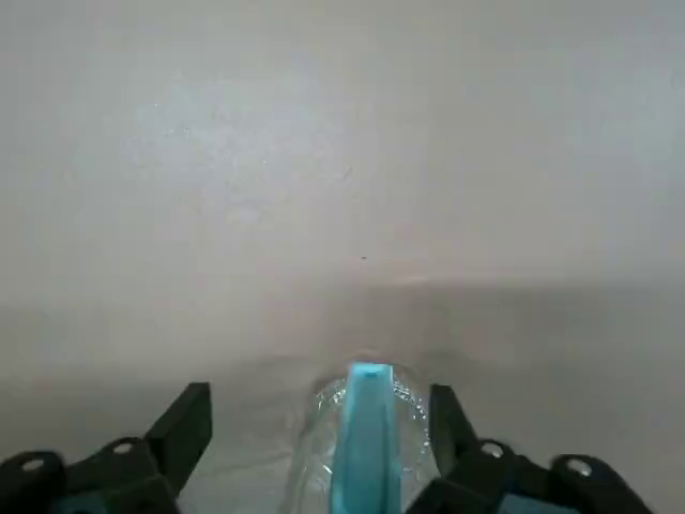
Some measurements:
Find the distance between the spot at pixel 200,338 and the camera. Tell me briefly.
26.7 cm or so.

Where along the depth axis is the spot at pixel 640,247, counting from the camera? Tell me briefly.
Roughly 24.0 cm.

Along the viewing direction, how far away is the spot at pixel 33,247? Tell me briefly.
Around 26.9 cm.

From the viewpoint of this shot, is the spot at pixel 542,216 under 60 cm away? Return a boolean.
True

